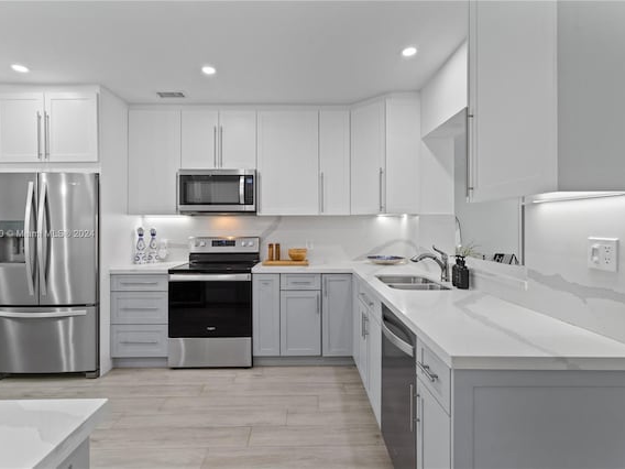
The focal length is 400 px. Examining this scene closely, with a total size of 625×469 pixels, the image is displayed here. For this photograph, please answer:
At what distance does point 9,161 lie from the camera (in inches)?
132

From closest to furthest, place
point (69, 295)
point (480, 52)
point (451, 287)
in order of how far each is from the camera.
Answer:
point (480, 52) → point (451, 287) → point (69, 295)

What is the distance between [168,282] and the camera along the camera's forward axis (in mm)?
3563

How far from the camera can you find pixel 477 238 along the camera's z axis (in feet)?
8.42

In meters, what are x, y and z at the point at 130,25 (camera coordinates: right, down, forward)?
(-1.10, -1.25, 2.38)

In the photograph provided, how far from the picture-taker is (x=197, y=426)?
2535mm

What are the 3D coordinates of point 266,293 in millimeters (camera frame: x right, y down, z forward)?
(-415, 532, 3609)

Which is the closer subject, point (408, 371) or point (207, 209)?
point (408, 371)

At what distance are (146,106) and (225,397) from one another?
278 cm

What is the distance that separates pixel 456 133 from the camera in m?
3.32

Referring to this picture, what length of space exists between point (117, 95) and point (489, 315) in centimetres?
355

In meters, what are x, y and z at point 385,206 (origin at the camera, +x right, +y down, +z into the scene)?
(0.67, -0.26, 3.69)

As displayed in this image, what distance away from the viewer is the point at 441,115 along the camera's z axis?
302 cm

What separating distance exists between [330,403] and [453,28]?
8.47 feet

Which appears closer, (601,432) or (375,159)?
(601,432)

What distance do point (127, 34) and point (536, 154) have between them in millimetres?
2465

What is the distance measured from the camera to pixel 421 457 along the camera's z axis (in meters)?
1.48

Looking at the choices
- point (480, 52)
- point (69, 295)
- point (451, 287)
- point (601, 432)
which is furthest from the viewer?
point (69, 295)

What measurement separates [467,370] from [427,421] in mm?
348

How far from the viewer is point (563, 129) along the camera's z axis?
1097 millimetres

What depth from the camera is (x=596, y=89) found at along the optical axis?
1.10 m

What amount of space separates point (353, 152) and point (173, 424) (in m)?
2.74

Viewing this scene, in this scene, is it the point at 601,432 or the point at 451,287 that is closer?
the point at 601,432
